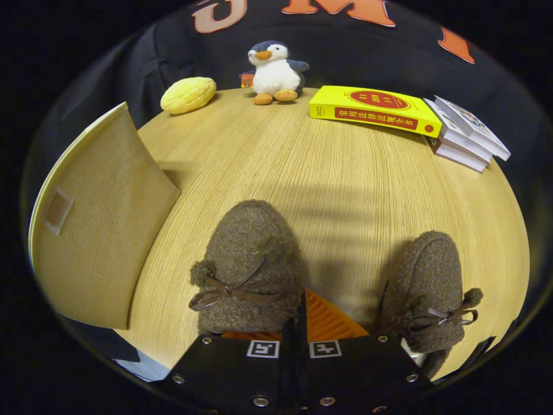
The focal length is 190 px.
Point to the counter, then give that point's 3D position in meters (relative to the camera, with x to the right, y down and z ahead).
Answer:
(358, 190), at (0.107, -0.027, 0.232)

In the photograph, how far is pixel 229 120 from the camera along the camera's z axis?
38.5 centimetres

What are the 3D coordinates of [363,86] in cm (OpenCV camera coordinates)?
(27.7, -47.7, 46.2)

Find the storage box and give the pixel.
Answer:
(98, 225)

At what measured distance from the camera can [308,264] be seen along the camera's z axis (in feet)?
0.606

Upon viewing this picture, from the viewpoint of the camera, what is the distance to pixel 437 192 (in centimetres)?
21.4

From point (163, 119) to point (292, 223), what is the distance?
604 mm

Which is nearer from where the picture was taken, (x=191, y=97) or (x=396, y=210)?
(x=396, y=210)

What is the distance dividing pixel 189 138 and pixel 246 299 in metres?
0.398

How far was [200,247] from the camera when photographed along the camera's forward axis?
212 mm

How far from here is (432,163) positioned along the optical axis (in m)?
0.249

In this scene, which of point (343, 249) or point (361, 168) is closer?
point (343, 249)

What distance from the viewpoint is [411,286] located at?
4.08 inches

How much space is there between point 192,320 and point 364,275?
0.655 ft

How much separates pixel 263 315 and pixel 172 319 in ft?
0.516

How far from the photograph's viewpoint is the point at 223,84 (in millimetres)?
647

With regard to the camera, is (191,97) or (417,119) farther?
(191,97)

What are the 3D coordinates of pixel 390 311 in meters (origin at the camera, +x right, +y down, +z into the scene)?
(0.089, 0.095, 0.107)

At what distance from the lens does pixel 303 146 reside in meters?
0.296
